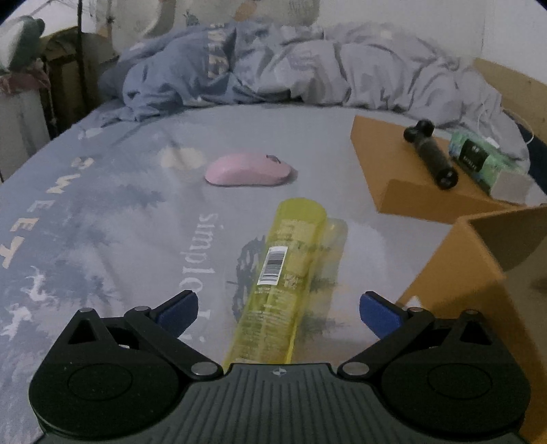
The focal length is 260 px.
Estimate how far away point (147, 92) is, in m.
0.513
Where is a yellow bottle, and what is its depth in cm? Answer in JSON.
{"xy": [272, 312], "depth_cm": 15.3}
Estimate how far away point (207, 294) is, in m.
0.189
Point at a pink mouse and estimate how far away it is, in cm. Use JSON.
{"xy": [240, 168], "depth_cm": 30.4}
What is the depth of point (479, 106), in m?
0.672
